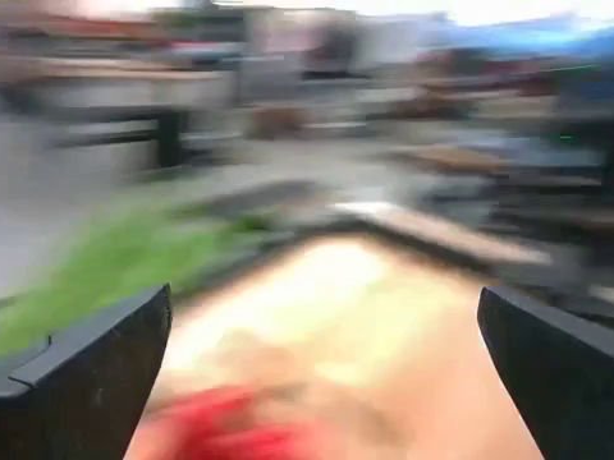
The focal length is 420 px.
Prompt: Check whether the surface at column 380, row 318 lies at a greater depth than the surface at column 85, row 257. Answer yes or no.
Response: Yes

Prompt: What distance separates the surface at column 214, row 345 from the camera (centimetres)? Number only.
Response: 41.7

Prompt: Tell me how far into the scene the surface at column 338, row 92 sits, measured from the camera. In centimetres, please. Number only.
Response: 379.1

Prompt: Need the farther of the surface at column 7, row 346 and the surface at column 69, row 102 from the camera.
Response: surface at column 69, row 102

